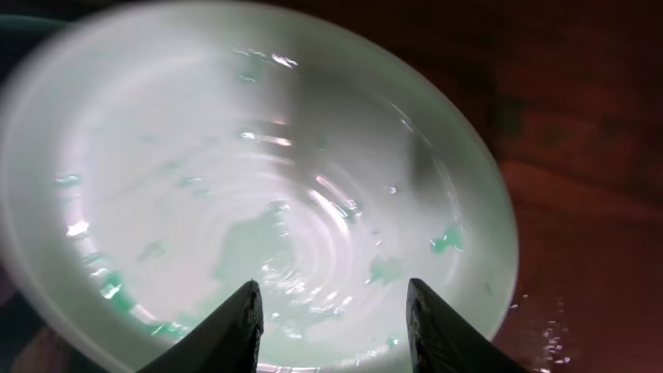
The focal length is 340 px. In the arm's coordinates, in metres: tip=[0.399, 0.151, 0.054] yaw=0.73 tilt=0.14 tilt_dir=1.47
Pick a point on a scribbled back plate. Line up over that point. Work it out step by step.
Scribbled back plate: pixel (235, 150)
Going straight down, the gripper lands at: (315, 214)
Offset right in the picture ≈ -0.033 m
Offset up in the picture ≈ 0.031 m
Picture right, in the arm's axes = (cos(yaw), sin(yaw)) = (cos(0.73), sin(0.73)) = (0.745, 0.667)
Picture up, in the arm's axes = (-sin(yaw), cos(yaw)) = (-0.667, 0.745)
Move = offset right * picture right + offset up * picture up = -0.033 * (0.745, 0.667) + 0.031 * (-0.667, 0.745) = (-0.045, 0.001) m
Goal = tip + move = (0.399, 0.151) + (-0.045, 0.001) = (0.354, 0.152) m
Length of the move = sqrt((-0.045)^2 + 0.001^2) = 0.045 m
Lined up before the move (within 0.02 m)? 0.045 >= 0.02, so no
